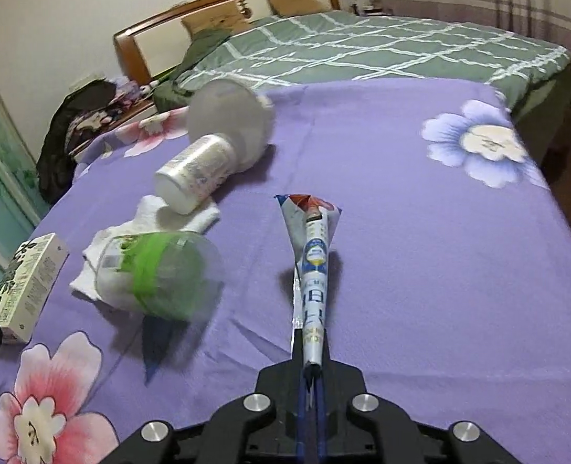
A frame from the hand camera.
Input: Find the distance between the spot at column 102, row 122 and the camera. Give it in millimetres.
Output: 1607 millimetres.
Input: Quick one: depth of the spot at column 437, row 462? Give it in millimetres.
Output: 55 millimetres.
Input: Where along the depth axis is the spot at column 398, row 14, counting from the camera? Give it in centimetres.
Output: 255 centimetres.
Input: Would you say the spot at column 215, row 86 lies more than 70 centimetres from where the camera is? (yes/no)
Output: No.
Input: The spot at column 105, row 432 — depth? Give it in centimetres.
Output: 14 centimetres.
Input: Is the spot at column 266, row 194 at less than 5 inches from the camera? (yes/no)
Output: No.
